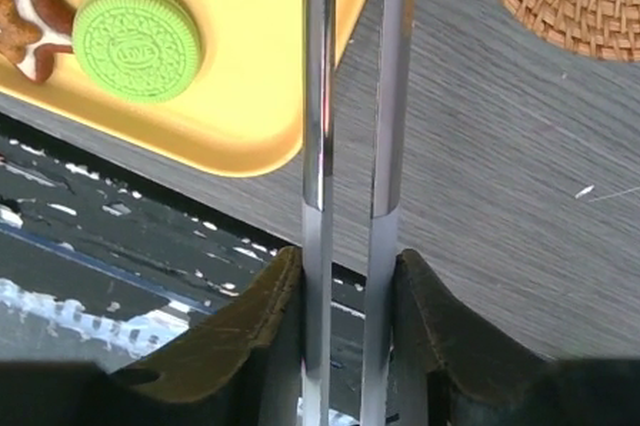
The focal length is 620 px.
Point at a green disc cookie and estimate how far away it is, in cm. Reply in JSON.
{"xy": [136, 42], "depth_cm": 21.8}
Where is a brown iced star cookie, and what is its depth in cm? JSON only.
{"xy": [19, 16], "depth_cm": 21.5}
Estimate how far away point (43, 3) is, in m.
0.216
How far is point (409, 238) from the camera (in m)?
0.278
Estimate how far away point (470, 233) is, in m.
0.272
